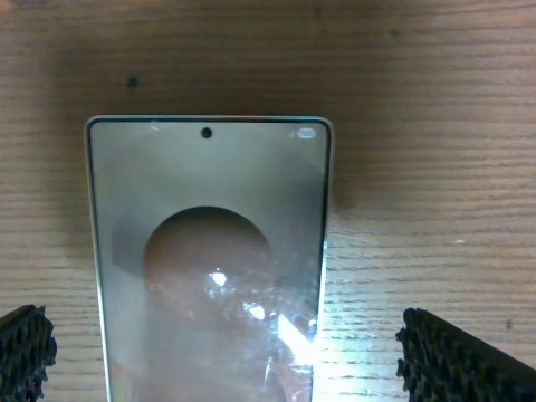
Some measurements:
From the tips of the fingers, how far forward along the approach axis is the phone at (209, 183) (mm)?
35 mm.

